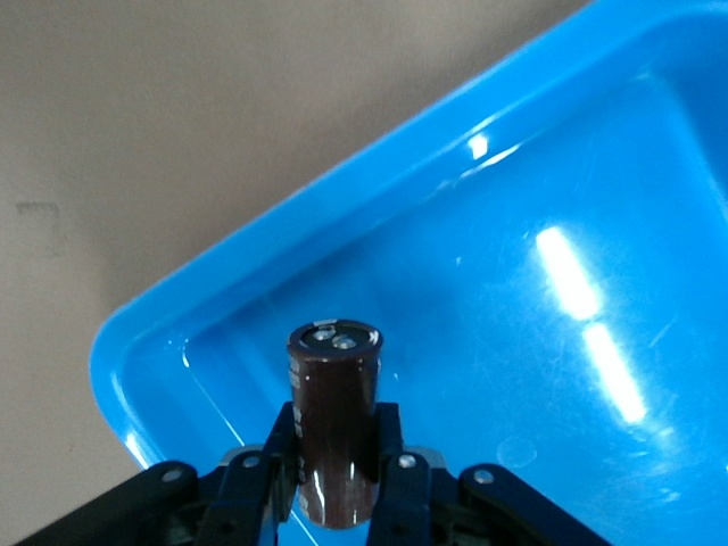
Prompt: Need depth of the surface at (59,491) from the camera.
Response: Around 22.8 centimeters

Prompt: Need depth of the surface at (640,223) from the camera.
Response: Around 15.4 centimeters

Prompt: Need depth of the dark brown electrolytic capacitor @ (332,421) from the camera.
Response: Around 12.5 centimeters

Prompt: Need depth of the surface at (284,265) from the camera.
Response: Around 16.6 centimeters

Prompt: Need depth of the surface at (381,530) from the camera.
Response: Around 8.5 centimeters

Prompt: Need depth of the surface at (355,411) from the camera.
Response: Around 12.6 centimeters

